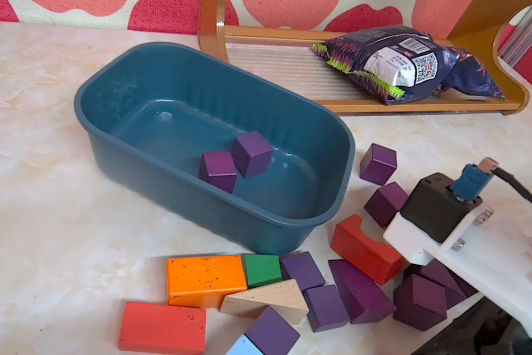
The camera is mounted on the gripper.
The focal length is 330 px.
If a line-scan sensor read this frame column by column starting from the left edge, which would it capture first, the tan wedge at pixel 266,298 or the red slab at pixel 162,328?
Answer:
the red slab
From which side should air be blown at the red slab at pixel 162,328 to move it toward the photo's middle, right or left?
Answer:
left
